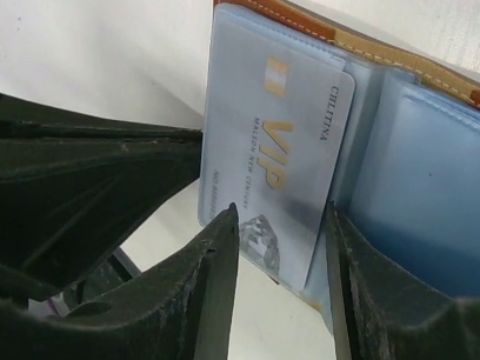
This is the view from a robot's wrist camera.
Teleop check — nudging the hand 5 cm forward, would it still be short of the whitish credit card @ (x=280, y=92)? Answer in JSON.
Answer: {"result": false}
